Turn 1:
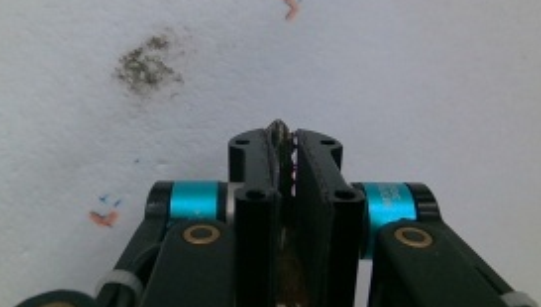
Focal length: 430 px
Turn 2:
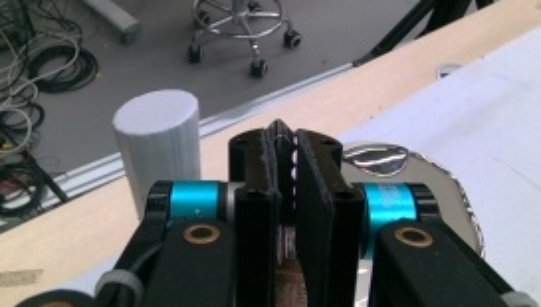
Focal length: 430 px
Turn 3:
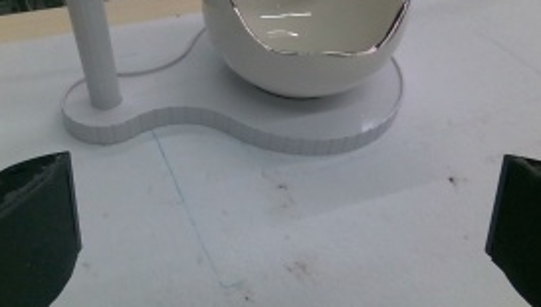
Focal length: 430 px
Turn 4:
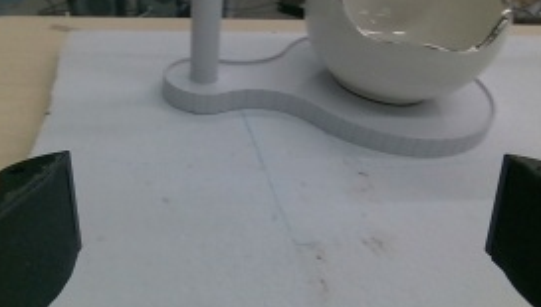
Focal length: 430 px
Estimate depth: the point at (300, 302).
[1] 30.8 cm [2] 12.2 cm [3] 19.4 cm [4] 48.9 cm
[3] 19.4 cm
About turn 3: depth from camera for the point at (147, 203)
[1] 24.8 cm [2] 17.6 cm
[1] 24.8 cm
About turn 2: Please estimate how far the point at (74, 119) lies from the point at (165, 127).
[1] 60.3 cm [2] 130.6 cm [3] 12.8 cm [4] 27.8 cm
[2] 130.6 cm
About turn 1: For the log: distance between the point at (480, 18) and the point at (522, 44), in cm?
1.7 cm.
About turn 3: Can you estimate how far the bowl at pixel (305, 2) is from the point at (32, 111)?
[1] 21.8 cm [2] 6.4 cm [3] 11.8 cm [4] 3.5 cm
[1] 21.8 cm
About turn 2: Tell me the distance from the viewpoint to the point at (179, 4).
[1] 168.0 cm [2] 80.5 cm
[1] 168.0 cm
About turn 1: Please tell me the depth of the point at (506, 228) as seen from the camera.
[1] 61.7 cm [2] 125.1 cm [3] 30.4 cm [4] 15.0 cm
[4] 15.0 cm
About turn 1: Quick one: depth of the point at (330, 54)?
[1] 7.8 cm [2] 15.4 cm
[2] 15.4 cm
